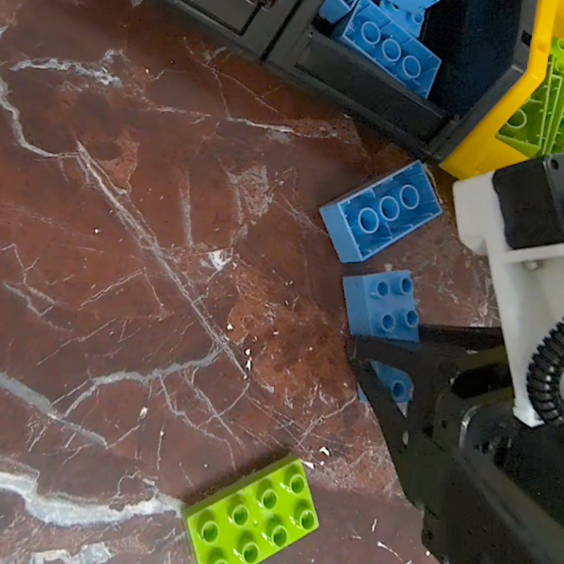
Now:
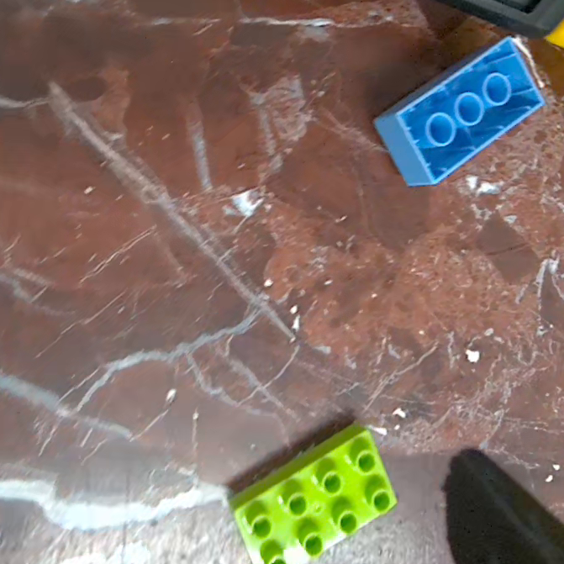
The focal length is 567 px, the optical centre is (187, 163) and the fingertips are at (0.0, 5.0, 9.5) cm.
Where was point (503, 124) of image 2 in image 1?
[412, 224]
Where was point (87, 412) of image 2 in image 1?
[73, 418]
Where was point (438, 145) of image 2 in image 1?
[366, 232]
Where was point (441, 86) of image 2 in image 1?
[369, 189]
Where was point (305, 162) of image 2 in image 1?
[265, 234]
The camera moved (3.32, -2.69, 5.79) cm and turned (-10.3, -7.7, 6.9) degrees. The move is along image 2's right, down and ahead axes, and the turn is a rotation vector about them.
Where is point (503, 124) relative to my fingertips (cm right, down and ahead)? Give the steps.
Match in image 1: (412, 224)
Lens distortion: small, but non-square pixels can throw off triangulation
Depth ~ 24.5 cm
Right of the camera = (x - centre x) * depth / focal length = (503 - 187) * 24.5 / 567 = 13.7 cm
Down from the camera = (y - centre y) * depth / focal length = (124 - 163) * 24.5 / 567 = -1.7 cm
From the fingertips = (right, down, depth) - fingertips = (13.7, -1.7, 24.5) - (0.0, 5.0, 9.5) = (13.7, -6.7, 15.0) cm
Is that point where the fingertips would close? no
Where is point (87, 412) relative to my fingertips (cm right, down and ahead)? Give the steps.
Match in image 1: (73, 418)
Lens distortion: small
With the camera's turn undone = (73, 418) rotated by (10.3, 7.7, -6.9) degrees = (178, 307)
Disparity in y = 307 - 412 = -105 px
Pixels from centre = 307 - 163 = 144 px
Depth = (focal length * move down - pixels from centre * move ahead) / disparity = (567 * (-2.69) - 144 * 5.79) / (-105) = (-1525.23 - 833.76) / (-105) = -2358.99 / (-105) = 22.5 cm
Right of the camera ~ -4.0 cm
Down from the camera ~ 9.2 cm
From the fingertips = (right, down, depth) - fingertips = (-4.0, 9.2, 22.5) - (0.0, 5.0, 9.5) = (-4.0, 4.2, 13.0) cm
Is that point where the fingertips would close? no
